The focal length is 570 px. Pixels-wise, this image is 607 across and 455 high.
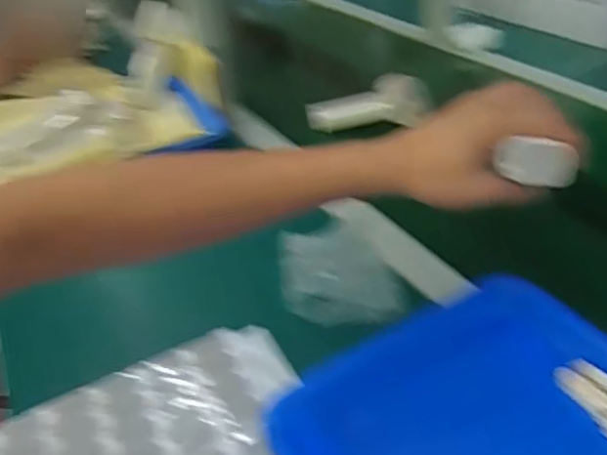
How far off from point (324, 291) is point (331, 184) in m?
0.140

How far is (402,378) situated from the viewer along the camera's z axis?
0.422 metres

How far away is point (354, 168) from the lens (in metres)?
0.372

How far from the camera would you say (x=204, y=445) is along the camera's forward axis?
41.5cm

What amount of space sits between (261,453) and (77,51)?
1.162m

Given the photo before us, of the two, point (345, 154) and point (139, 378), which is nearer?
point (345, 154)

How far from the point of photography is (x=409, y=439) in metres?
0.406

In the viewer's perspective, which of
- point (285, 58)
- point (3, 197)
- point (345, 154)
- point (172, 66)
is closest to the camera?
point (3, 197)

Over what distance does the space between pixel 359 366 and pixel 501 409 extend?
0.107m

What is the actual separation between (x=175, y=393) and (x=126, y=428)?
4.2 centimetres

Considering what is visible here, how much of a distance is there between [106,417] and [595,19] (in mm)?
1038

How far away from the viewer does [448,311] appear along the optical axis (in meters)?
0.451

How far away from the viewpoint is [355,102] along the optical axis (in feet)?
2.582

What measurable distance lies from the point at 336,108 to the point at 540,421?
20.47 inches

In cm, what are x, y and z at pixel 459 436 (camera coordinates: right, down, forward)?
(11.2, 15.0, 40.1)

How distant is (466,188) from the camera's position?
0.379 metres

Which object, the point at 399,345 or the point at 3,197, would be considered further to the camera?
the point at 399,345

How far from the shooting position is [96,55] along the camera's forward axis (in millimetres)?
1231

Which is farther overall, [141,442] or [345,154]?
[141,442]

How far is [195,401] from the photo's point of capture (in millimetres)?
451

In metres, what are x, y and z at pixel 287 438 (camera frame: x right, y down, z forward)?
(-0.011, 0.151, 0.408)

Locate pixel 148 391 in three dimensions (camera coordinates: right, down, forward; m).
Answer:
(-0.124, 0.132, 0.469)

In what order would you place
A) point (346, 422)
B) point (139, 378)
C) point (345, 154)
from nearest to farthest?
point (345, 154), point (346, 422), point (139, 378)
